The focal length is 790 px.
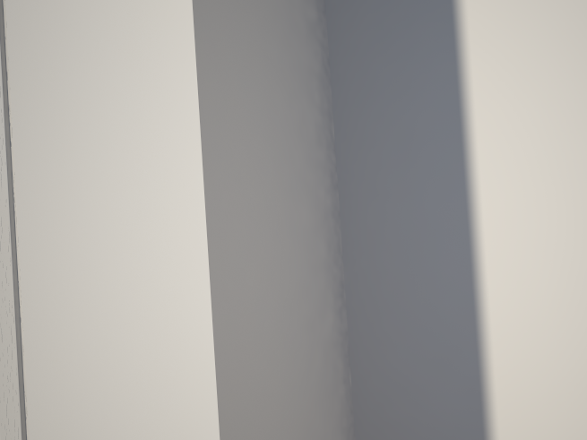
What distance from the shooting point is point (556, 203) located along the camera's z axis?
66 centimetres

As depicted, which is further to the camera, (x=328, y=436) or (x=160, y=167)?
(x=328, y=436)

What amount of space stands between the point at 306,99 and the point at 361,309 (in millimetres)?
204

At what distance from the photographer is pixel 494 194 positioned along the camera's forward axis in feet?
2.27

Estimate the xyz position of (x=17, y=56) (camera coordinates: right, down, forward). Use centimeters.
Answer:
(-23, -14, 71)

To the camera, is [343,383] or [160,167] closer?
[160,167]

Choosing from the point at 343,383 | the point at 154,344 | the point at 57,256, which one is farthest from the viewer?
the point at 343,383

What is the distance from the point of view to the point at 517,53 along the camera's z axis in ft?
2.26

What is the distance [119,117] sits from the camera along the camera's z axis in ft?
2.12

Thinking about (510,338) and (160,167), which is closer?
(160,167)

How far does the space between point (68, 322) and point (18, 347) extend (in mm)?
64

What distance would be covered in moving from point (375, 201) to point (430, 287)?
10 centimetres

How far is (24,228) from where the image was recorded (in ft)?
2.28

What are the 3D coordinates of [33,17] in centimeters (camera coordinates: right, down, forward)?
(-22, -17, 70)

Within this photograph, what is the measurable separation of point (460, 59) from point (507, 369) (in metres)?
0.28

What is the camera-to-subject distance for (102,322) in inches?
25.3

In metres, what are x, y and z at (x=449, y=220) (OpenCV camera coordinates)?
(0.14, 0.00, 0.71)

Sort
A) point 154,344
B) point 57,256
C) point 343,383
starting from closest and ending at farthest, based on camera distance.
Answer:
point 154,344 < point 57,256 < point 343,383

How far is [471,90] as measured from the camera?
2.33 ft

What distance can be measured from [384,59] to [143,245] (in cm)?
30

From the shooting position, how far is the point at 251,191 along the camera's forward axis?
65 cm

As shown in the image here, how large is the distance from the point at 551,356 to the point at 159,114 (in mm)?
376

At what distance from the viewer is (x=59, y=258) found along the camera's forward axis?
26.5 inches
